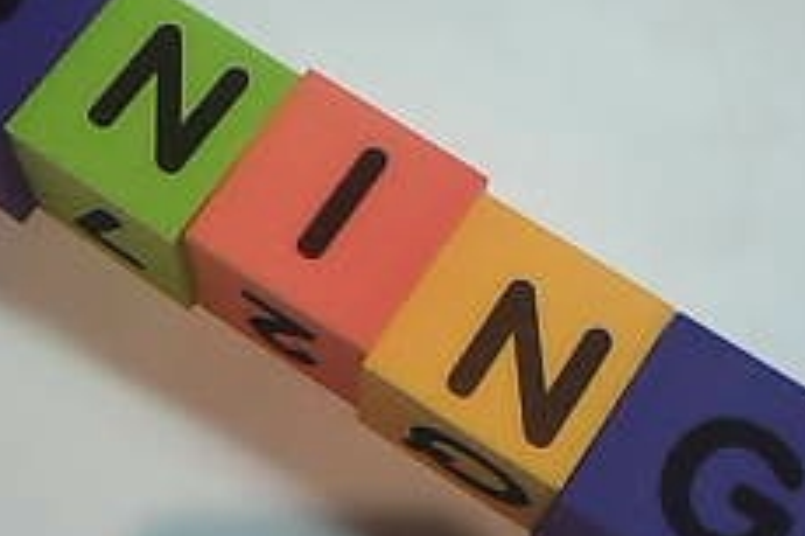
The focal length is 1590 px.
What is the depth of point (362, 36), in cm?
43.2
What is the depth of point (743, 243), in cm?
40.9
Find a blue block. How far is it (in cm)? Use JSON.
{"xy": [701, 502], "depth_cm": 33.6}
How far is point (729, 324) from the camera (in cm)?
40.2
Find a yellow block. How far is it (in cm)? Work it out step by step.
Pixel: (516, 345)
Edges: (437, 465), (575, 250)
Apparent span = sqrt((575 - 437)^2 + (465 - 250)^2) = 255 px
Real span: about 5.9 cm
Depth = focal length * real span / apparent span = 1590 * 5.9 / 255 = 36.8 cm
